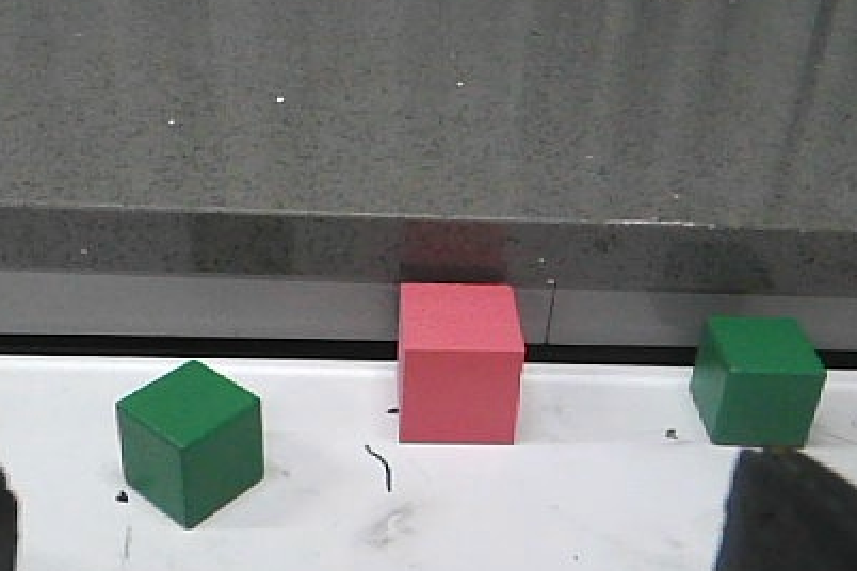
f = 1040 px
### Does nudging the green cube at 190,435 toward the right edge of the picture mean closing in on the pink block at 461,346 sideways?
yes

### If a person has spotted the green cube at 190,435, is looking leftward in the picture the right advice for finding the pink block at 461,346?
no

